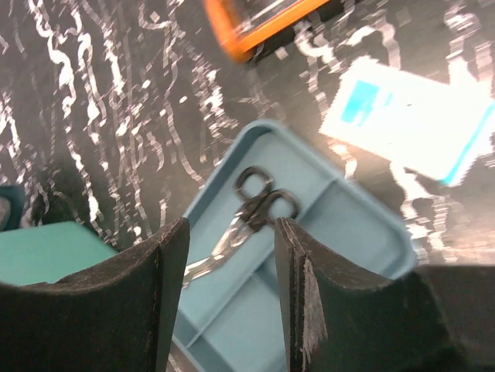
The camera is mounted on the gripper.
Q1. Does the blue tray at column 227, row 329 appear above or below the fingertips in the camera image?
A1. Below.

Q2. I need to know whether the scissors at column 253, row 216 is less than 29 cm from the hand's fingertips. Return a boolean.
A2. True

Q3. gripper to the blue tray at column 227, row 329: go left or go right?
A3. Left.

